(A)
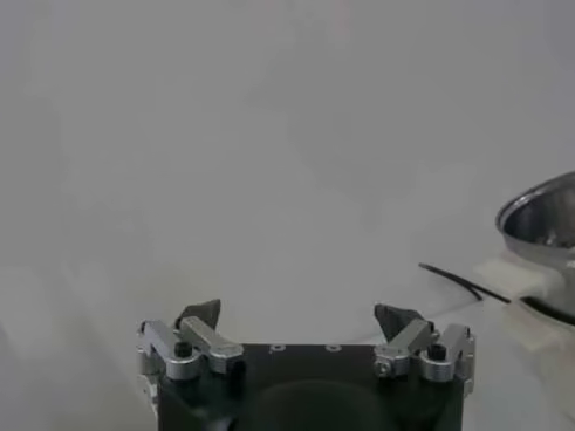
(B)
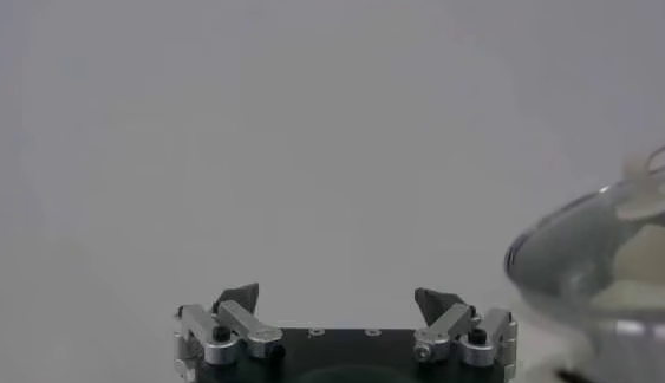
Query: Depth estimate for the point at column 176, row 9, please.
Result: Roughly 0.573 m from the viewpoint.
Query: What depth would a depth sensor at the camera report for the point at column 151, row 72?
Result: It's 0.570 m away.
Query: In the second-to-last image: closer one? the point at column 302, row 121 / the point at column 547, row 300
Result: That would be the point at column 547, row 300.
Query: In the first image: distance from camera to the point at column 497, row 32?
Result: It's about 0.638 m away.
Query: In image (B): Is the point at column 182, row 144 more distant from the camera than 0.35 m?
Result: yes
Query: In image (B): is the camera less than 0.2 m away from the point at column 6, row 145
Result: no
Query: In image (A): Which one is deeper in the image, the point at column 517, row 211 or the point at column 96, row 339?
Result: It would be the point at column 96, row 339.
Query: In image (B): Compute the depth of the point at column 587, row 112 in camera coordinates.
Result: Its depth is about 0.609 m.
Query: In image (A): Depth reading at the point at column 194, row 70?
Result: 0.626 m, roughly.
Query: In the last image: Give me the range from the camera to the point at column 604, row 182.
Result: Looks like 0.615 m.
